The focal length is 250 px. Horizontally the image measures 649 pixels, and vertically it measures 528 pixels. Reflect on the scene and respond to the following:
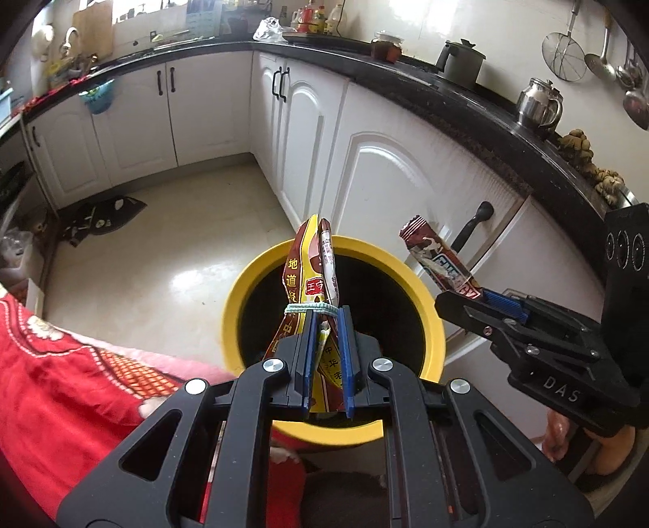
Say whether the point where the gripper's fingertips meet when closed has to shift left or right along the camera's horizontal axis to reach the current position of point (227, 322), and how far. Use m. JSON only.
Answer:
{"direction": "left", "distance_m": 0.105}

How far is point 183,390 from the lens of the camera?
6.1 cm

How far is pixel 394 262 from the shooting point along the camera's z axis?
0.346 m

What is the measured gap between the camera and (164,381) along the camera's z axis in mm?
154

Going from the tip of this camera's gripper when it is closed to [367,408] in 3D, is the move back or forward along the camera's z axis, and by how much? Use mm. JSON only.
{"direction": "back", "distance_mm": 67}

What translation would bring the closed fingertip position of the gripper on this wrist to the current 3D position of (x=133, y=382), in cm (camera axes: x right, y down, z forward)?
(-15.5, 6.6, 1.0)

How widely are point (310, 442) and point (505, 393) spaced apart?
0.296m

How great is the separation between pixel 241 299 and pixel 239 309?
0.013 metres

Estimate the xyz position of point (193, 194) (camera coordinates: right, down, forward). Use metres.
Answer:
(-0.671, -0.328, 1.124)

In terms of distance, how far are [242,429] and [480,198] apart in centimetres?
31.7

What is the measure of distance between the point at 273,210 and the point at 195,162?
54.9 cm

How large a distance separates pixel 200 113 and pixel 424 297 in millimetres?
1229

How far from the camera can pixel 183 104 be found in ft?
2.857

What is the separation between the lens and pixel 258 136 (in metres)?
1.050

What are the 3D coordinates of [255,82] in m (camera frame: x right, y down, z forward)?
(-0.314, -0.804, 0.906)

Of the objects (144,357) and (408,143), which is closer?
(144,357)

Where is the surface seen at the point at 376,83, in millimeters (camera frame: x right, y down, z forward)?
(79, -268, 309)

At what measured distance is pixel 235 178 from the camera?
123.8 cm

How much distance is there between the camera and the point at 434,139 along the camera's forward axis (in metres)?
0.289

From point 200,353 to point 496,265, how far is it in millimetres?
793

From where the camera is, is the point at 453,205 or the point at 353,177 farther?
the point at 353,177

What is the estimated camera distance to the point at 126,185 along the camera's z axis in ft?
3.286

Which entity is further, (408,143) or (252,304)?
(408,143)

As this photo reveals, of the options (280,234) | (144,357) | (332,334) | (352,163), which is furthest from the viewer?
(280,234)

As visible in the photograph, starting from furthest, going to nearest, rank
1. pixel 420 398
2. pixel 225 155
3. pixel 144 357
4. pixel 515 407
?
pixel 225 155 → pixel 515 407 → pixel 144 357 → pixel 420 398

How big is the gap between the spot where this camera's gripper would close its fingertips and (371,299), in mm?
273

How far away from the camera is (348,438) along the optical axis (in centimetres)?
19.4
